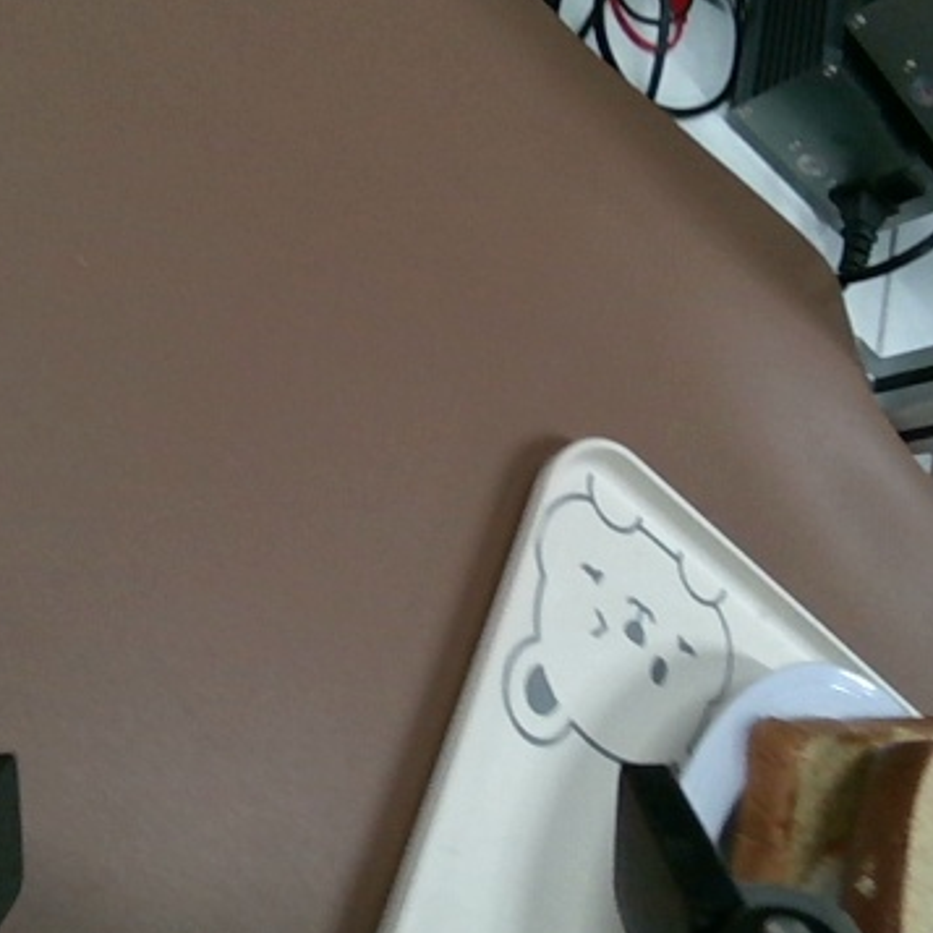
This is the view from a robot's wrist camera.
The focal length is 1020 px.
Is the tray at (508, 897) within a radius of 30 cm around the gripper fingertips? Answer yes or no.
Yes.

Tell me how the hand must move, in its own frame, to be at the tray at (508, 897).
4.9 cm right, then 9.6 cm down, then 14.4 cm forward.

